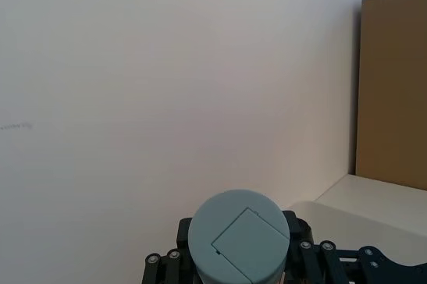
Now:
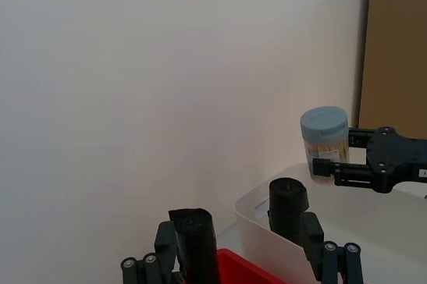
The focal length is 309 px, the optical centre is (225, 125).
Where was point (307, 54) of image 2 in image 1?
[305, 96]
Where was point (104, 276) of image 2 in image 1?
out of view
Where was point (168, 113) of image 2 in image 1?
[179, 158]
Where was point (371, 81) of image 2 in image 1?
[366, 119]
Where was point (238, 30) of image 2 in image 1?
[242, 78]
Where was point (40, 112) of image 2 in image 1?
[67, 162]
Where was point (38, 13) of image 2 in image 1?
[71, 75]
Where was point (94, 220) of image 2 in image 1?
[111, 262]
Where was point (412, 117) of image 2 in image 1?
[407, 153]
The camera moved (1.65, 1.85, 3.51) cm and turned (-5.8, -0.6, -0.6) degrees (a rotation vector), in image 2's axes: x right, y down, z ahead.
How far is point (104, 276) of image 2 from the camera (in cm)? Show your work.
In image 1: out of view, so can't triangulate
Depth ≈ 40.7 cm
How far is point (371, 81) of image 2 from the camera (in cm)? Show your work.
In image 1: (366, 119)
Lens distortion: small
With the camera's turn undone = (366, 119) rotated by (5.8, 0.6, 0.6) degrees = (371, 89)
Shift in y = 89 - 81 = 8 px, too small to triangulate
Depth ≈ 84.2 cm
